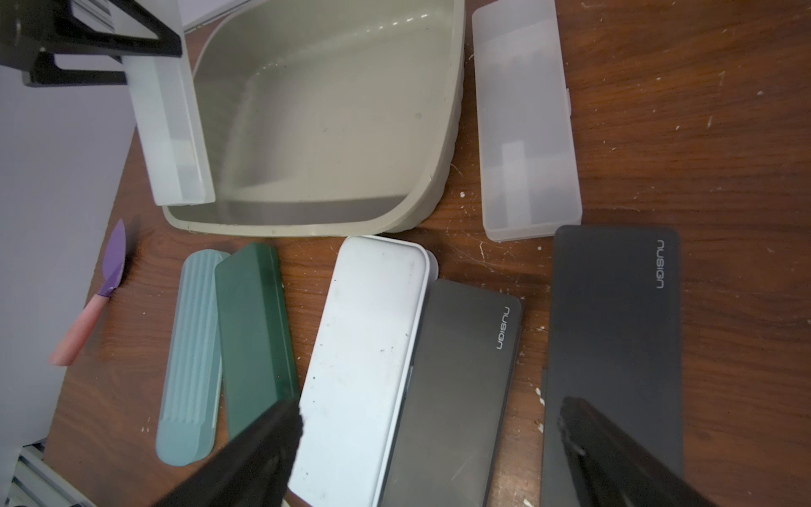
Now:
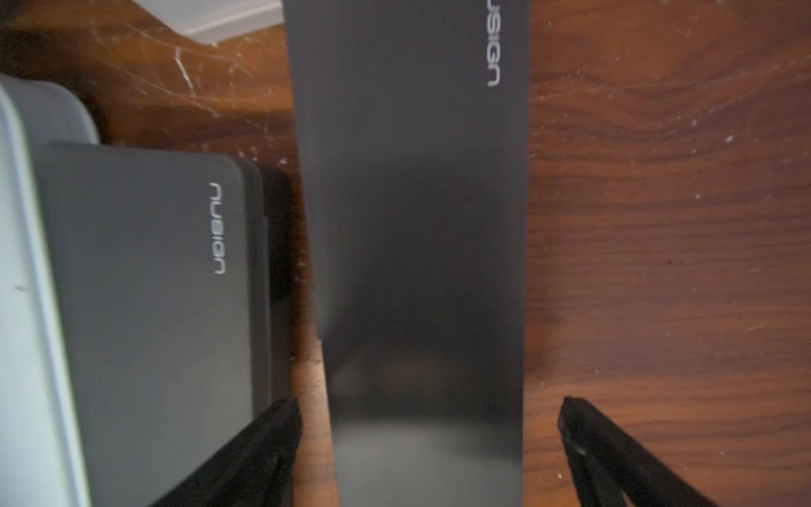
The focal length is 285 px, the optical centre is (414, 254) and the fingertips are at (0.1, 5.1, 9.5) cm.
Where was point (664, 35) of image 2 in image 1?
[774, 268]
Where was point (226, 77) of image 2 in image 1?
[501, 256]
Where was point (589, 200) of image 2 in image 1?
[727, 356]
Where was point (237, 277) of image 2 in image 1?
[507, 352]
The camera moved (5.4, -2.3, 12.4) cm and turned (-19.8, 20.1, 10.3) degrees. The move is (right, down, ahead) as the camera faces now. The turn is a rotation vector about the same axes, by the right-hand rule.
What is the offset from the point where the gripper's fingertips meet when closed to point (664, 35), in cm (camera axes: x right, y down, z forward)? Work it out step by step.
Same point in image 1: (774, 268)
Lens distortion: small, but non-square pixels can throw off triangulation
Estimated depth ≈ 10.1 cm
Right of the camera ≈ 8.9 cm
Down from the camera ≈ -7.3 cm
Offset = (right, down, depth) - fingertips = (8.9, -7.3, 10.1) - (0.1, 5.1, 9.5) = (8.8, -12.4, 0.6) cm
Between the fingers? no
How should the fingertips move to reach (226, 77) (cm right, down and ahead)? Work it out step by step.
Same point in image 1: (501, 256)
Lens distortion: small
With the camera's turn undone = (501, 256) rotated by (19.8, -20.1, -10.3) degrees = (390, 148)
Parallax in x = 390 - 226 = 164 px
Pixels from centre = 390 - 414 = -24 px
Depth = (focal length × move right - pixels from centre × move ahead) / parallax = (285 × 5.4 - (-24) × 12.4) / 164 = (1539 - (-297.6)) / 164 = 1836.6 / 164 = 11.2 cm
Right of the camera ≈ -7.4 cm
Down from the camera ≈ -6.5 cm
Offset = (right, down, depth) - fingertips = (-7.4, -6.5, 11.2) - (0.1, 5.1, 9.5) = (-7.5, -11.6, 1.7) cm
Between the fingers? no
